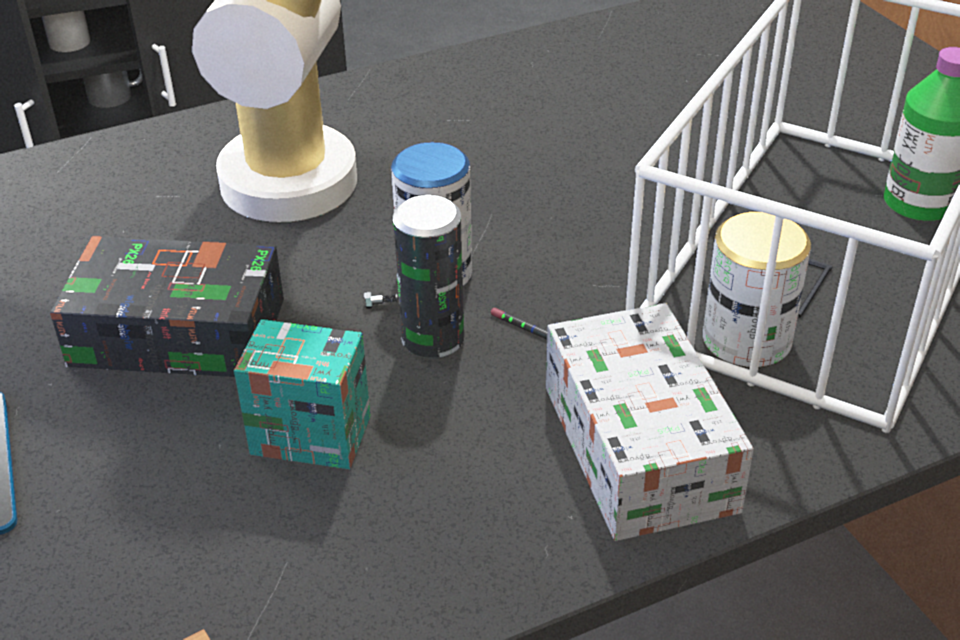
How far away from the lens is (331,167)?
4.005 ft

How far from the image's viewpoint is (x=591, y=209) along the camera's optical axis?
1222 millimetres

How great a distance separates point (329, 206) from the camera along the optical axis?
1.22 m

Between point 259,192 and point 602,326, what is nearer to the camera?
point 602,326

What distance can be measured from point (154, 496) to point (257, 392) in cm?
11.3

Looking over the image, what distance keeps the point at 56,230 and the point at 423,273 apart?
0.42m

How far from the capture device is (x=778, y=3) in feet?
3.81

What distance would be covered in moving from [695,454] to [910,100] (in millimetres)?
469

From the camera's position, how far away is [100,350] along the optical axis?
3.419 feet

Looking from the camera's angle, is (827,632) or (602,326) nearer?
(602,326)

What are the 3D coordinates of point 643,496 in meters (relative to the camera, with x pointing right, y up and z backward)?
(0.114, -0.123, -0.885)

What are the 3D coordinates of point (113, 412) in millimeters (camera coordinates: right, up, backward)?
(-294, -74, -1018)

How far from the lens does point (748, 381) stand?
3.371 feet

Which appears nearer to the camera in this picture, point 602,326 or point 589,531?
point 589,531

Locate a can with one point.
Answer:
(430, 276)

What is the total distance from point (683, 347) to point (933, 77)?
389mm

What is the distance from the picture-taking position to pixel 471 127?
1339mm

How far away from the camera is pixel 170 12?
2.27 meters
